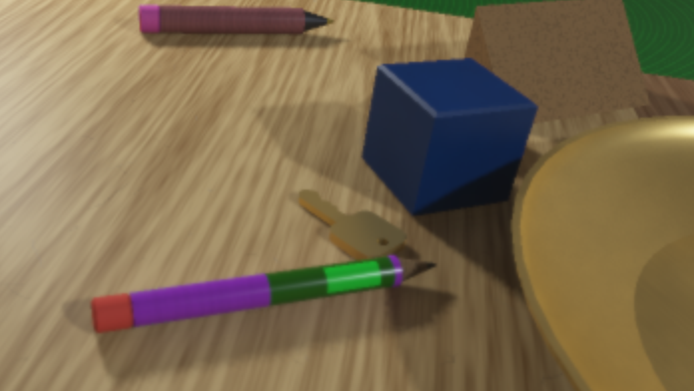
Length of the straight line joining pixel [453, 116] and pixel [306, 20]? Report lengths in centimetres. About 17.8 centimetres
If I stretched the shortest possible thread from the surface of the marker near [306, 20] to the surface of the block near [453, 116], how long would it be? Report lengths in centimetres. About 13.0 centimetres
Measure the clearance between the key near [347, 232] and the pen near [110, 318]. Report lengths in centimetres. About 0.5 centimetres
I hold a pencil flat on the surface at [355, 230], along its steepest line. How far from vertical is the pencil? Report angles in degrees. About 90 degrees
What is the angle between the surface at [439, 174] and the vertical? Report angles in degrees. About 0 degrees
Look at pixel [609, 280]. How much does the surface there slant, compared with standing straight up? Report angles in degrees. About 69 degrees
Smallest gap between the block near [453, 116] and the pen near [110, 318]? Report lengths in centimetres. About 3.2 centimetres
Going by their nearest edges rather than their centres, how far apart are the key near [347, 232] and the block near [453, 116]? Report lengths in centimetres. About 1.3 centimetres
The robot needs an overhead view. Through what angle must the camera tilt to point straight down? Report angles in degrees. About 57 degrees
